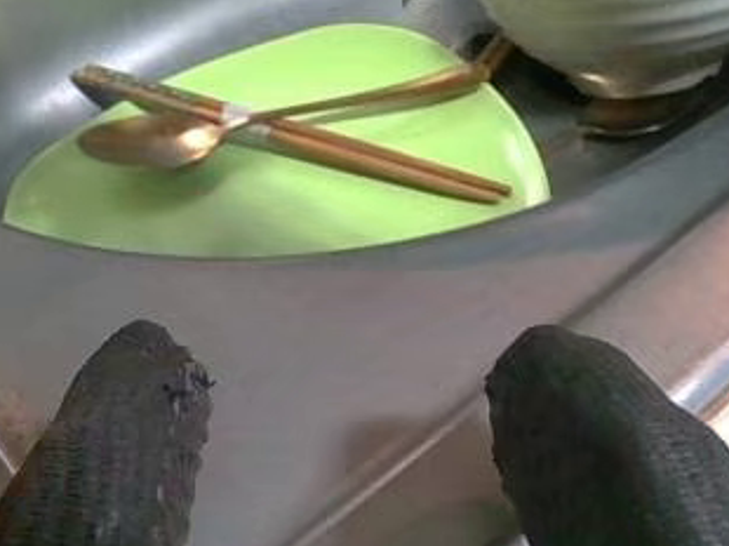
**Question:** Answer this for the image: the point at (612, 469) closer to the camera than the green plate at (278, 203)? (yes/no)
**Answer:** yes

**Question:** Answer this for the image: the golden spoon at (149, 142) closer to the camera than the point at (368, 476)? (yes/no)
**Answer:** no

**Question:** Answer this for the image: the point at (711, 184) closer to the camera than the point at (57, 60)? (yes/no)
**Answer:** yes

**Question:** Answer this for the image: the point at (495, 485) closer to the camera than the point at (398, 95)? (yes/no)
**Answer:** yes

**Question:** Could you tell me how far apart the green plate at (278, 203) and the point at (525, 438) really are, in centimeters? Reply in plain English.
**Answer:** ~24.8 centimetres

**Question:** Please report the distance between the lens and the point at (525, 438). Report lengths in centimeters. Reply in plain English.
**Answer:** It's about 9.1 centimetres away.

